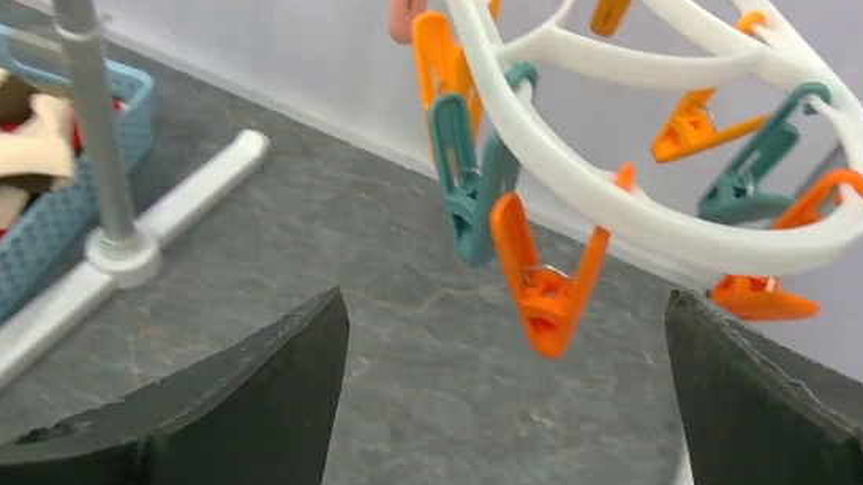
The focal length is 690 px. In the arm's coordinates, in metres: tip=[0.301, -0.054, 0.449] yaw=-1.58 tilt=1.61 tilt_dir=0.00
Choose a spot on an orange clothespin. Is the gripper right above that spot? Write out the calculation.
Orange clothespin: at (552, 296)
Going straight down, the gripper lands: below the picture
Offset right in the picture ≈ 0.024 m
Offset up in the picture ≈ 0.031 m
Picture right, in the arm's axes = (cos(yaw), sin(yaw)) = (cos(-1.58), sin(-1.58)) = (-0.009, -1.000)
Picture up, in the arm's axes = (-sin(yaw), cos(yaw)) = (1.000, -0.009)
Move = offset right × picture right + offset up × picture up = 0.024 × (-0.009, -1.000) + 0.031 × (1.000, -0.009) = (0.031, -0.024) m
Goal = tip + move = (0.301, -0.054) + (0.031, -0.024) = (0.332, -0.078) m
Length of the move = √(0.031² + (-0.024)²) = 0.039 m
Lined up (within 0.02 m)? 0.039 ≥ 0.02, so no
